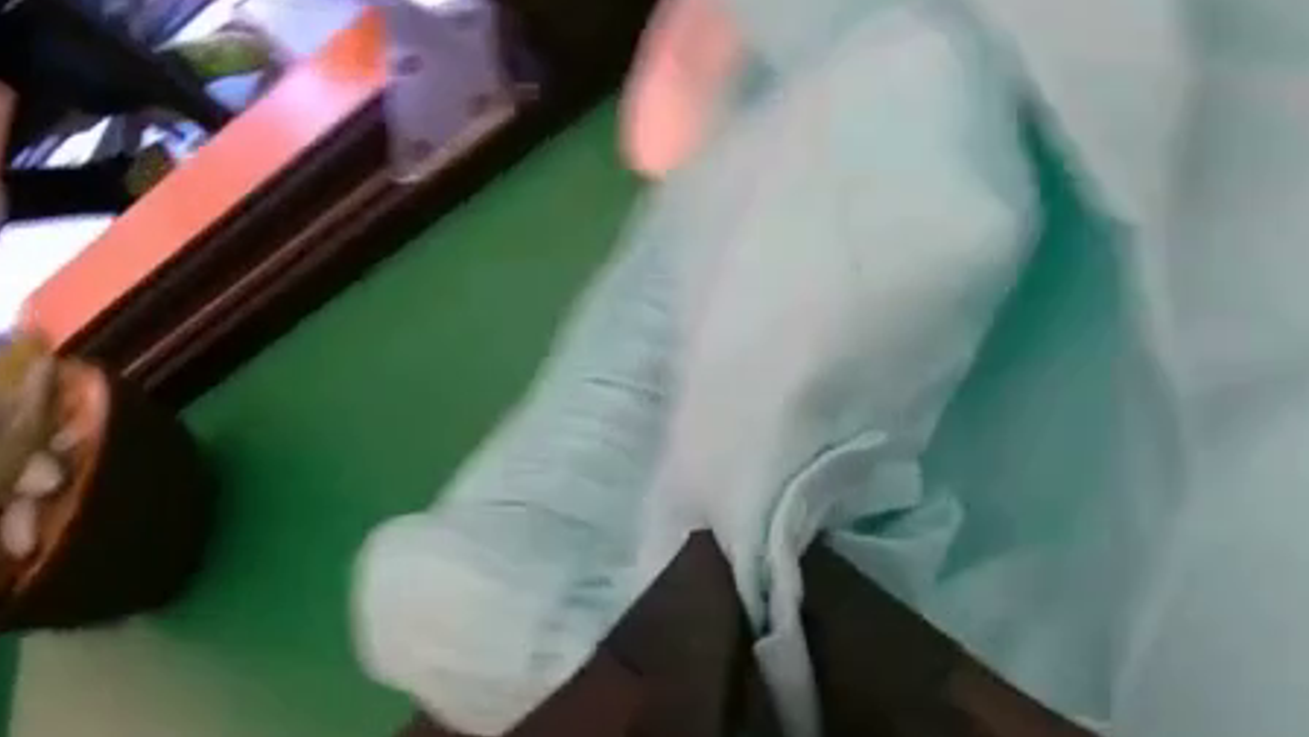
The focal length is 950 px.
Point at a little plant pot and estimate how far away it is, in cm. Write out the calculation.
Pixel: (127, 519)
Endpoints: (74, 626), (156, 404)
Span in the image = √((156 − 74)² + (626 − 404)²) = 237 px
True span ≈ 8.3 cm
Depth = focal length × true span ÷ span in the image = 950 × 8.3 ÷ 237 = 33.3 cm
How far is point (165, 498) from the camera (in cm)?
34.2
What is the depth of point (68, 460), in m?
0.306
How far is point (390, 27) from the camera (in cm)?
38.9
